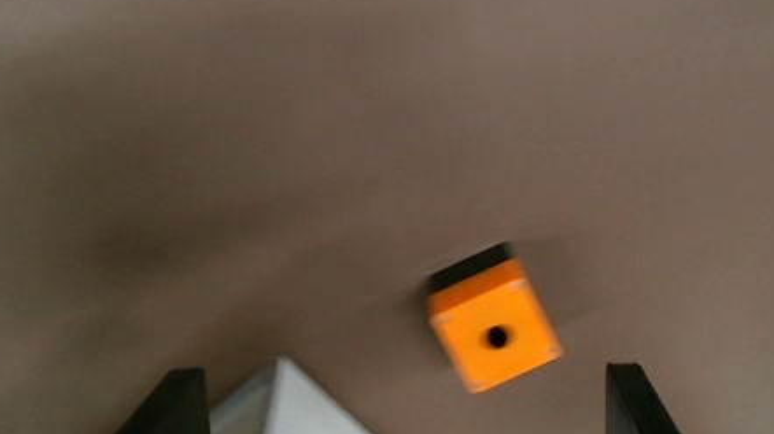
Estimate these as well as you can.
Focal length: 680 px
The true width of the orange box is 7.8 cm.
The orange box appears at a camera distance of 50.6 cm.
